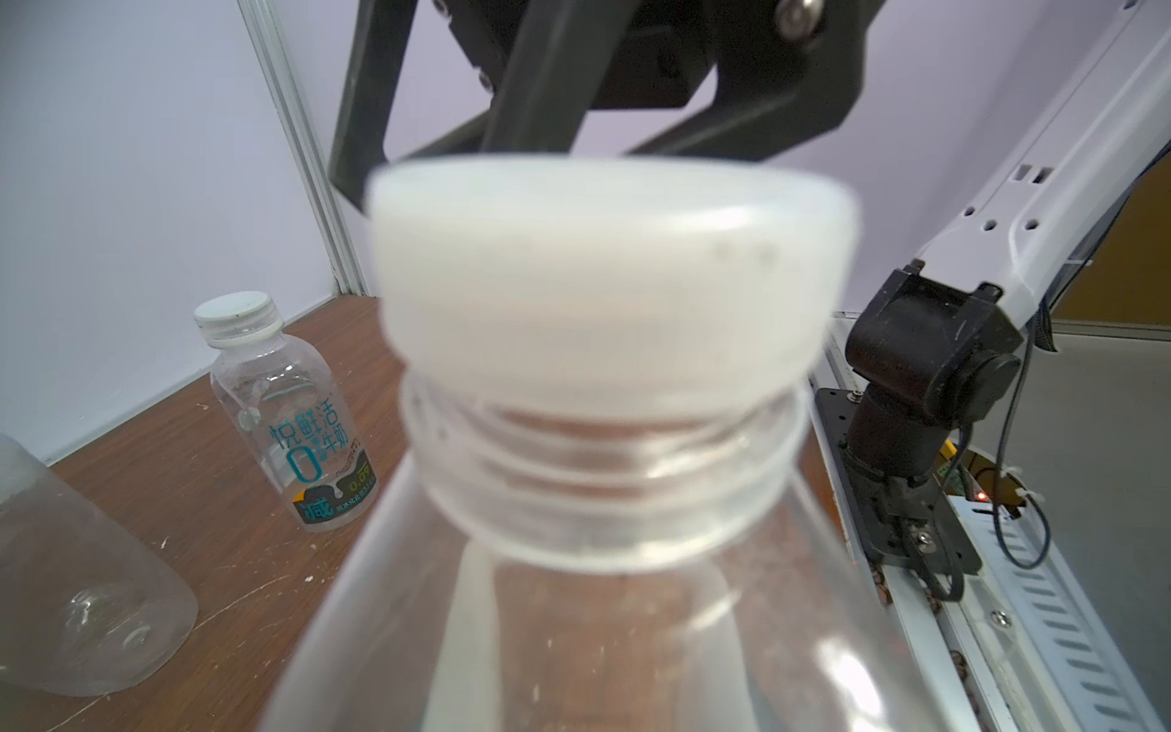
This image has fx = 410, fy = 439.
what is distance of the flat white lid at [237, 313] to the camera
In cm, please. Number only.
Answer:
23.2
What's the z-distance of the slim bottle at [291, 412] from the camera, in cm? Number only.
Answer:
26.0
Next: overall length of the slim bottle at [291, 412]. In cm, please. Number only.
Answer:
16.6
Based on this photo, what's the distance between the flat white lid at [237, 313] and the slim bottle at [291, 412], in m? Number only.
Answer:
0.061
